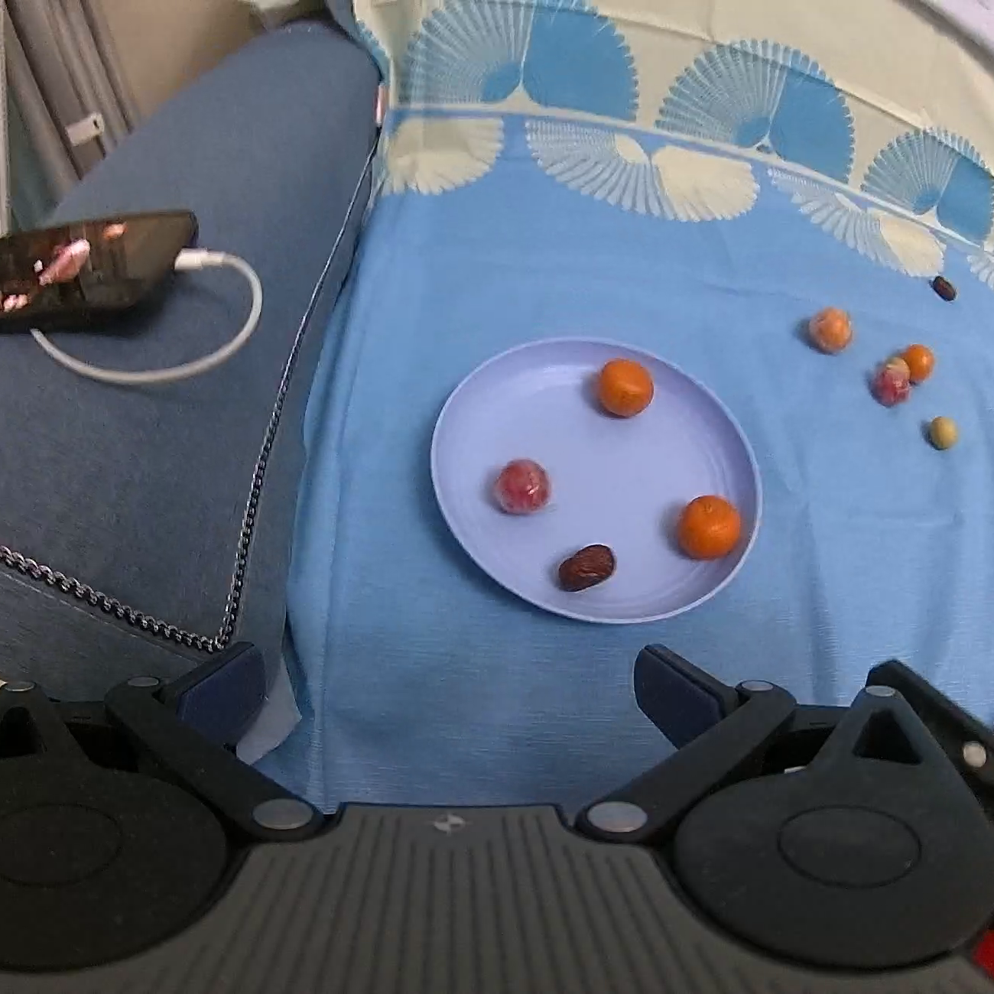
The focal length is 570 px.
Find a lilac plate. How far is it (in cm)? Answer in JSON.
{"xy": [623, 603], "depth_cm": 29.8}
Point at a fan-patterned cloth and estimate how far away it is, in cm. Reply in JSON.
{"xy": [623, 115], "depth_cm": 51.4}
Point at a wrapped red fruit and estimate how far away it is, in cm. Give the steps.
Position in the image: (521, 485)
Opposite edges: (492, 487), (550, 487)
Apparent span = 550 - 492 = 58 px
True span ~ 3.2 cm
Distance = focal length * true span / apparent span = 570 * 3.2 / 58 = 31.4 cm
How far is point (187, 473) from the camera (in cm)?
23.2
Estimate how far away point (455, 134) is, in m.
0.532
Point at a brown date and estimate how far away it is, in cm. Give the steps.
Position in the image: (586, 568)
Opposite edges: (557, 582), (613, 554)
Apparent span = sqrt((613 - 557)**2 + (582 - 554)**2) = 63 px
True span ~ 3.3 cm
Distance = focal length * true span / apparent span = 570 * 3.3 / 63 = 29.9 cm
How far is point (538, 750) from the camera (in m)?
0.267
